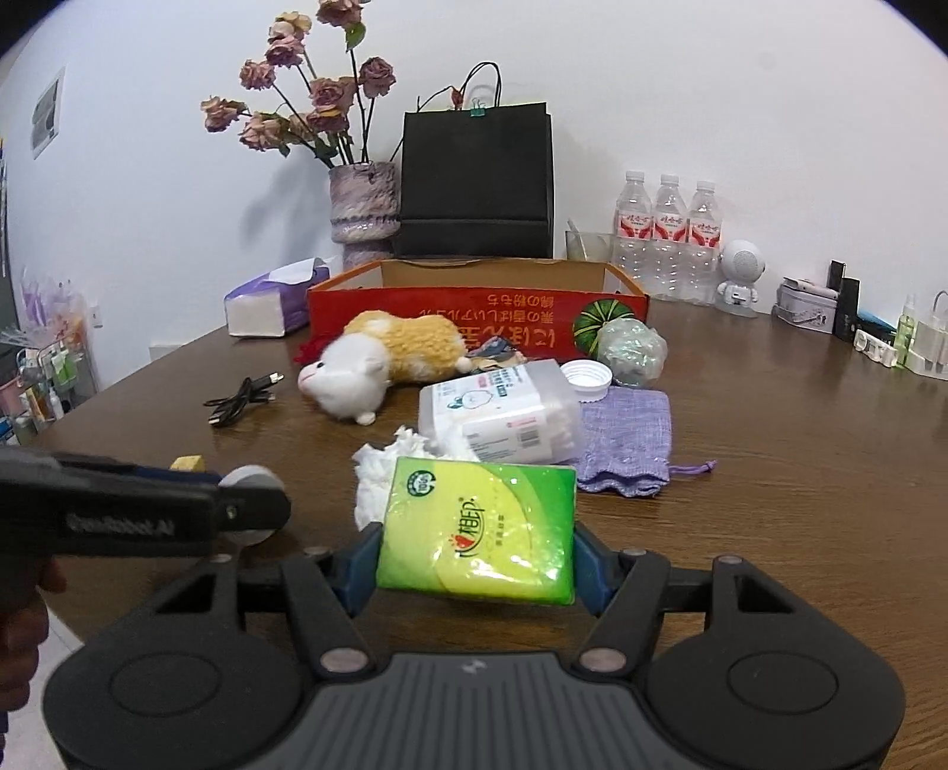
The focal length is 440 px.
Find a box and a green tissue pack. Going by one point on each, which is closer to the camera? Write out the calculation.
Box: pixel (531, 303), depth ≈ 37.9 cm
Green tissue pack: pixel (481, 531), depth ≈ 12.9 cm
Depths: 12.9 < 37.9
Closer to the camera: green tissue pack
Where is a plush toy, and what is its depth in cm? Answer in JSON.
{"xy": [380, 349], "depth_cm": 31.6}
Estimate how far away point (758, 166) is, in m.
0.571
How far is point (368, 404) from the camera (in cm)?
29.9
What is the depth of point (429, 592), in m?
0.122
